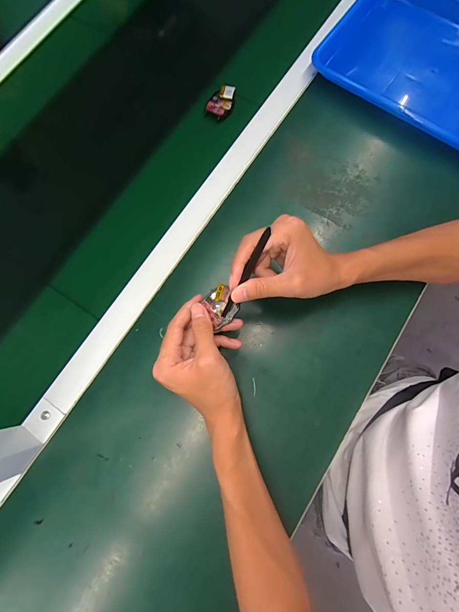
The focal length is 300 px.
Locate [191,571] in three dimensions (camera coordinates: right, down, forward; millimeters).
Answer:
(-42, 295, 337)

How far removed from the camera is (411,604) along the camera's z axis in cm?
23.4

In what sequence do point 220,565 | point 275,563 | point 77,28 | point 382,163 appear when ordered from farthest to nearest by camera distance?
1. point 77,28
2. point 382,163
3. point 220,565
4. point 275,563

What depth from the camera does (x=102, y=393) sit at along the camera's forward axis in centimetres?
38.4

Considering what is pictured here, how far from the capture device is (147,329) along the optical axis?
1.299 ft

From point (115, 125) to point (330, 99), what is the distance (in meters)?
1.055

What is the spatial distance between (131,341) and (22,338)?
6.41 inches

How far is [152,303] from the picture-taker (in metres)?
0.406

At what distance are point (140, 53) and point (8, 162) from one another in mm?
591

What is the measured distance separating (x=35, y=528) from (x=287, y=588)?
0.286 meters

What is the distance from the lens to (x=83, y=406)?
15.08 inches

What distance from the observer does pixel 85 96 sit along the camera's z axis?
1.148 metres

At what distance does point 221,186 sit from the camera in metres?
0.442

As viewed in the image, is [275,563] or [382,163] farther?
[382,163]

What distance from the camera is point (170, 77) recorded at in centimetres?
111.8

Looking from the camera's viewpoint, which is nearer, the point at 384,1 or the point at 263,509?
the point at 263,509

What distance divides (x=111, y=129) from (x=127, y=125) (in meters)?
0.066

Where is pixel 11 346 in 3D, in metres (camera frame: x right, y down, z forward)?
(-0.297, 0.055, 0.412)

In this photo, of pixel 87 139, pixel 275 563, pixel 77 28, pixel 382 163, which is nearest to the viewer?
pixel 275 563

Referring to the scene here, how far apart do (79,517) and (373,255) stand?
0.451 meters

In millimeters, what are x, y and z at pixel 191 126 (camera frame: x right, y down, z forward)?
(-60, -285, 482)

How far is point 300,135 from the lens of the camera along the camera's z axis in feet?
1.529

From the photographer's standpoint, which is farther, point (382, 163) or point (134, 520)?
point (382, 163)
